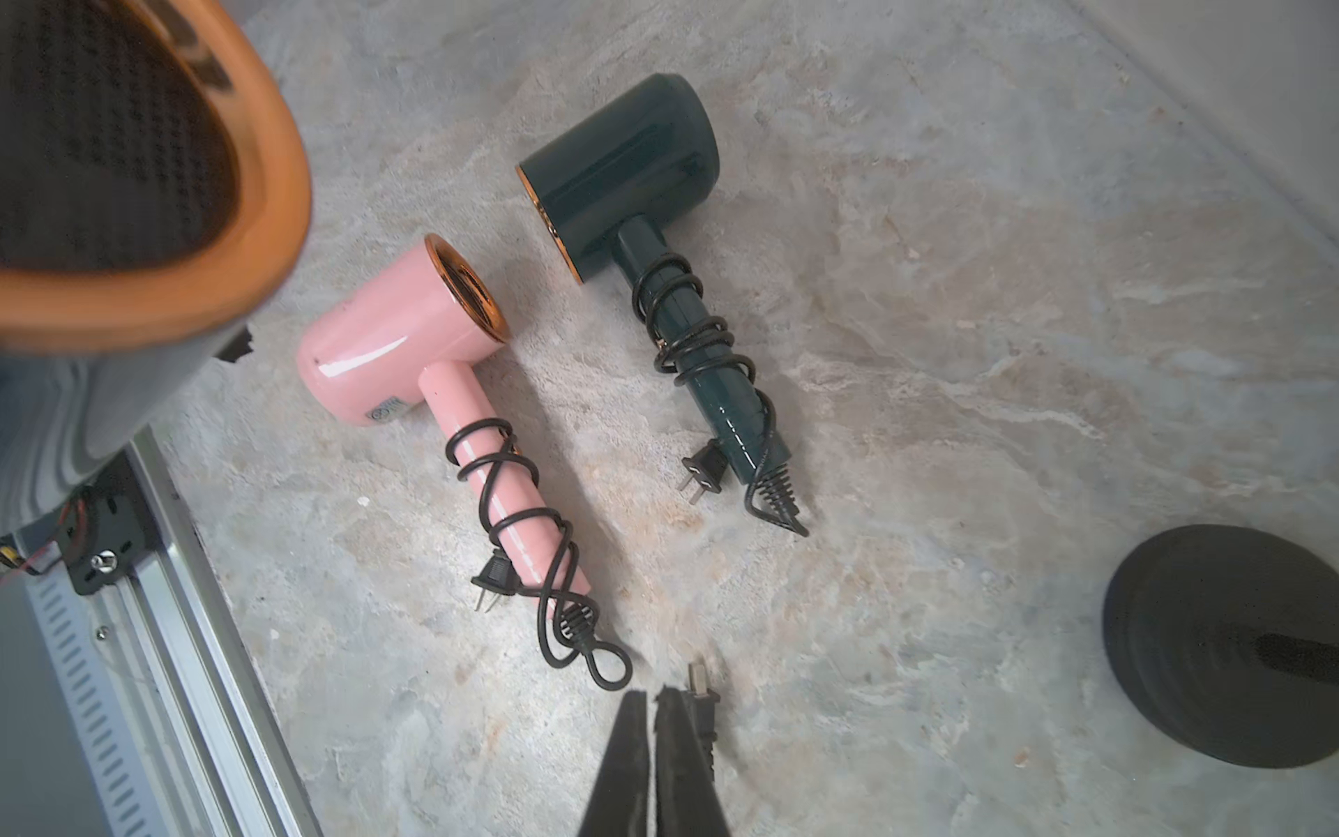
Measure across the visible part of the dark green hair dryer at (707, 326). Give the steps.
Real span ≈ 23.9 cm
Edges: (596, 112), (790, 485)
Apparent span = √((790 - 596)² + (485 - 112)²) = 420 px
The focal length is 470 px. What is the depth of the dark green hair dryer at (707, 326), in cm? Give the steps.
Depth = focal length × real span / apparent span = 470 × 23.9 / 420 = 26.7 cm
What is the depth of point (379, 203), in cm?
38.3
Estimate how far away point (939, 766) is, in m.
0.270
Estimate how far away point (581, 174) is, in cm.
28.0
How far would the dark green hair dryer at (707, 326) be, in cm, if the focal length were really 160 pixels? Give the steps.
Depth = focal length × real span / apparent span = 160 × 23.9 / 420 = 9.1 cm
